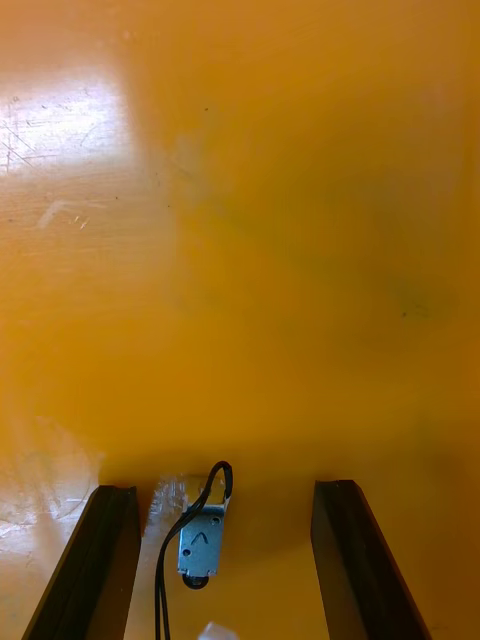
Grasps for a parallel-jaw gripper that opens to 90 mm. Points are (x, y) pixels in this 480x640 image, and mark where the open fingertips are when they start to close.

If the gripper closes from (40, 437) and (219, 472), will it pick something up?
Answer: No

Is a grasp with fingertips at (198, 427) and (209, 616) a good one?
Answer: Yes

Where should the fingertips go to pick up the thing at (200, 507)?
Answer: [[134, 516], [261, 536]]

